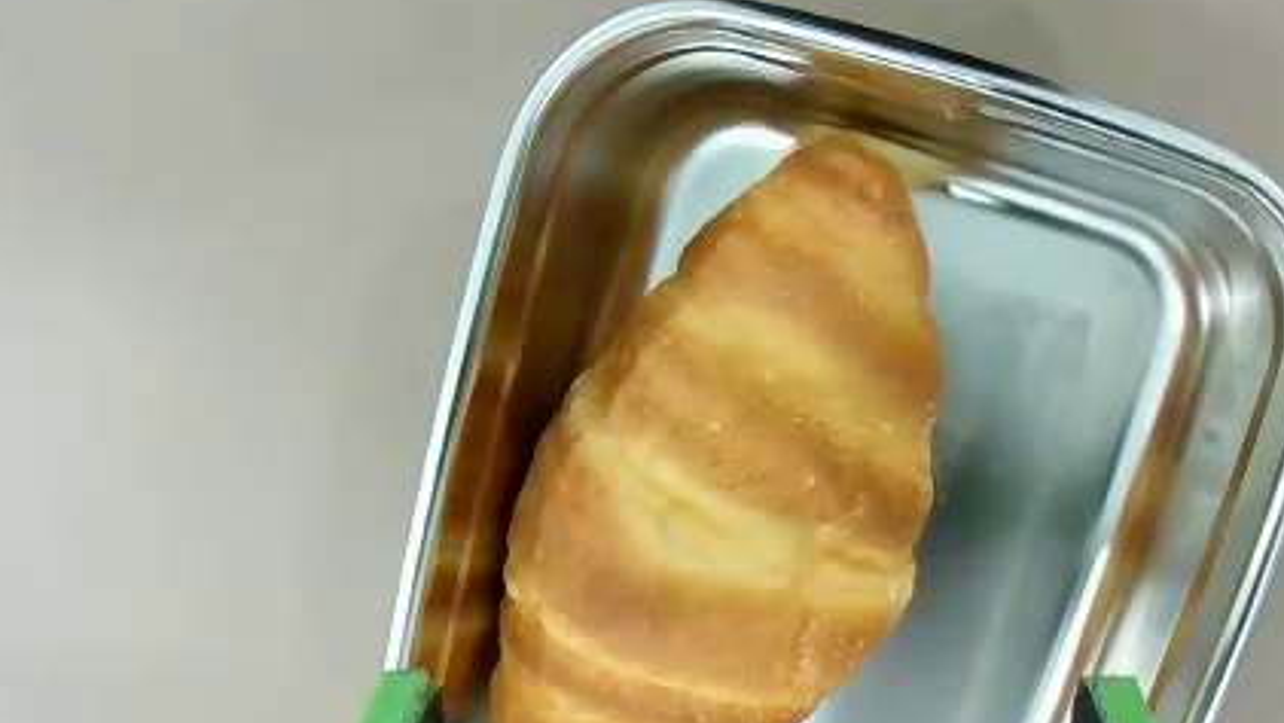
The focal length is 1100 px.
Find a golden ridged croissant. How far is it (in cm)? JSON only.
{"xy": [721, 483], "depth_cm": 16.9}
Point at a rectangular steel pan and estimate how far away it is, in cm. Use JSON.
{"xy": [1169, 532], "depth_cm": 18.5}
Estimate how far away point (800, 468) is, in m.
0.170
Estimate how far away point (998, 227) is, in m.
0.198
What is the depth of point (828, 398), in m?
0.172
